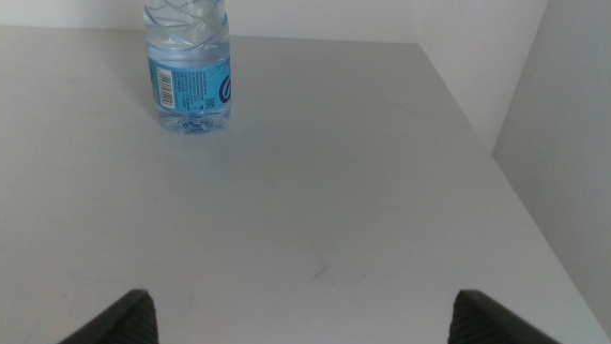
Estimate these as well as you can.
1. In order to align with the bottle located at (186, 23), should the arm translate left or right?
left
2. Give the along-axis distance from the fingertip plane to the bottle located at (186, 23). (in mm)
around 286 millimeters
